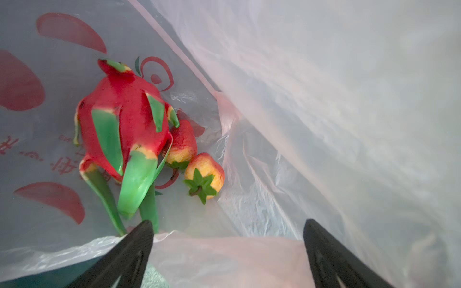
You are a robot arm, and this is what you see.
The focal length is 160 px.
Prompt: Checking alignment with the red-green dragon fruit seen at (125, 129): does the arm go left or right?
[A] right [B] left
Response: B

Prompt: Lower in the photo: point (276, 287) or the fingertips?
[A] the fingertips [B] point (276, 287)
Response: B

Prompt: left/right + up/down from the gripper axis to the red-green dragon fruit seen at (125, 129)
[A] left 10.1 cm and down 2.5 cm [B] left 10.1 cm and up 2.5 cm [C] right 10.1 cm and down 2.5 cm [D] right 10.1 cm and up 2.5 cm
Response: B

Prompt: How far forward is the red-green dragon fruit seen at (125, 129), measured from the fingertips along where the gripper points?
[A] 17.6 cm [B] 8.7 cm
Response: B

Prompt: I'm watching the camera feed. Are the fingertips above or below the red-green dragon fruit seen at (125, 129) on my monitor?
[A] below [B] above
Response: A

